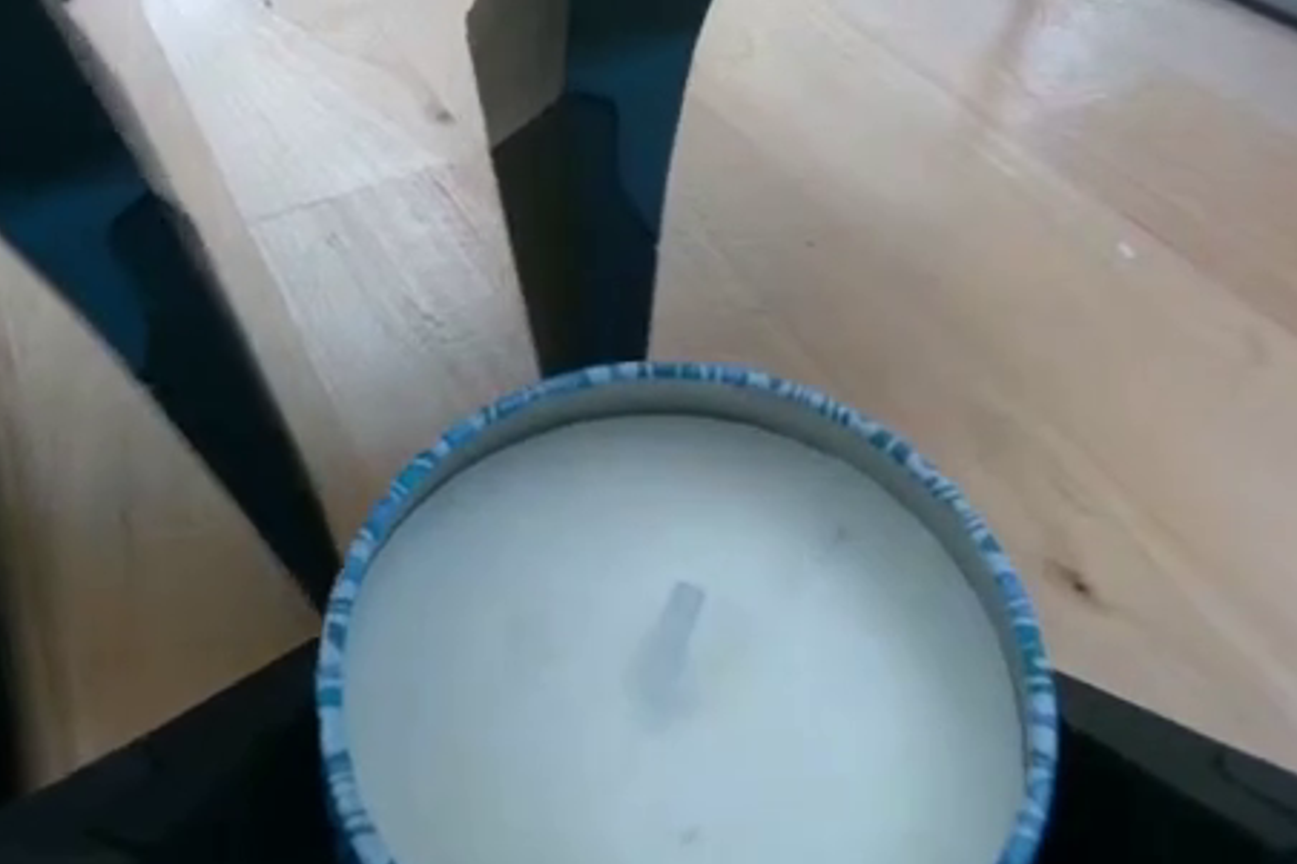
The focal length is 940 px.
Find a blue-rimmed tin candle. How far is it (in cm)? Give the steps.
Position in the image: (692, 713)
Edges: (319, 696), (1051, 696)
Span in the image = 1051 - 319 = 732 px
Real span ≈ 6.1 cm
Distance from the camera = focal length * real span / span in the image = 940 * 6.1 / 732 = 7.8 cm
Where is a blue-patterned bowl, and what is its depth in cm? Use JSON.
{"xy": [787, 400], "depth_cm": 9.5}
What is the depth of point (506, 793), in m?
0.076
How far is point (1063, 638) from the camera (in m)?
0.115
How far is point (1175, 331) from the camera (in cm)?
14.7
